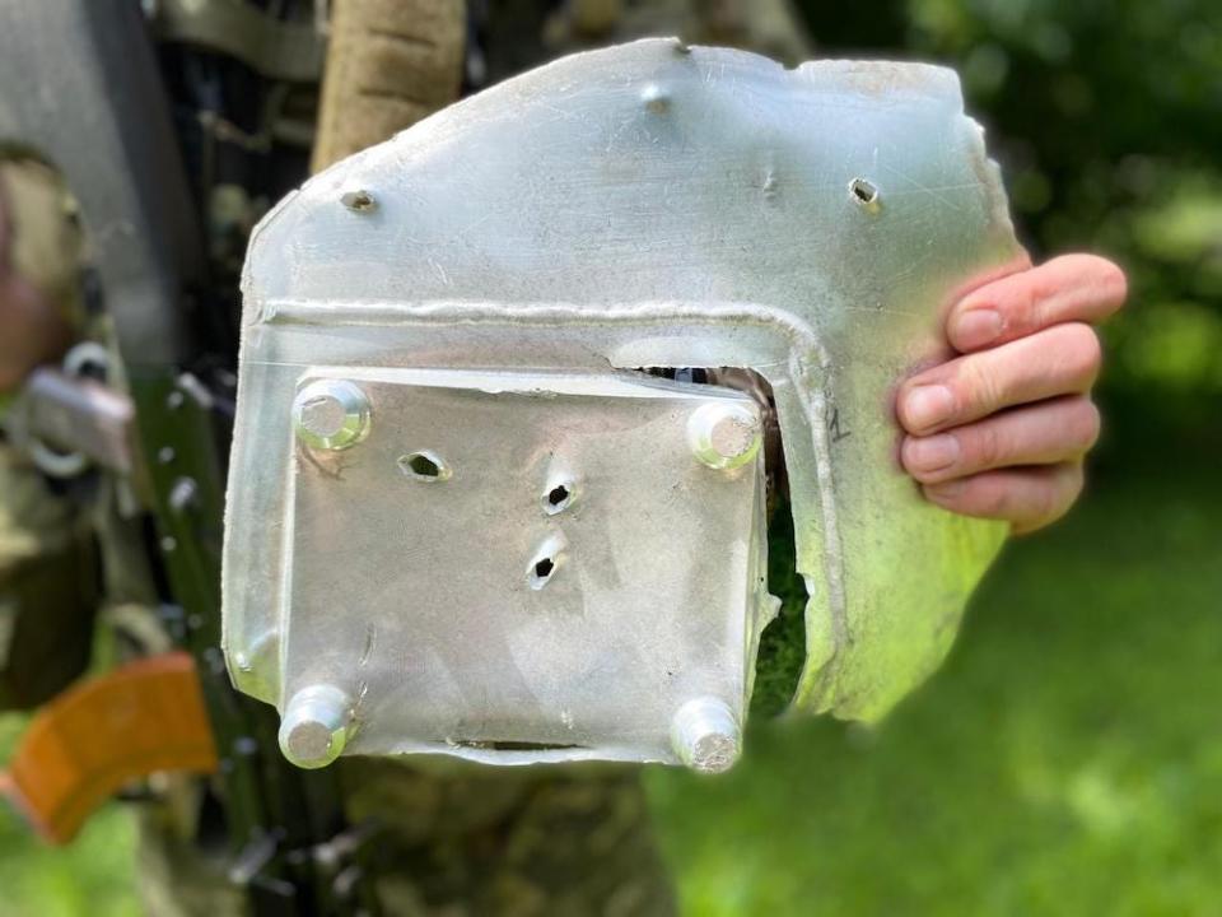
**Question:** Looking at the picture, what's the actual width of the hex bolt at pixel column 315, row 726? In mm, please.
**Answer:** 25

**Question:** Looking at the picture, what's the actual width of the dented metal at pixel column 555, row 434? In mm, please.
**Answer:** 212

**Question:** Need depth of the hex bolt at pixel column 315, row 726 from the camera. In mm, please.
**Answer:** 557

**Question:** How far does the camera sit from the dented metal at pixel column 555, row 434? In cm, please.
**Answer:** 57

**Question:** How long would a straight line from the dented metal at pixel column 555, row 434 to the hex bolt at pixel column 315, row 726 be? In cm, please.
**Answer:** 11

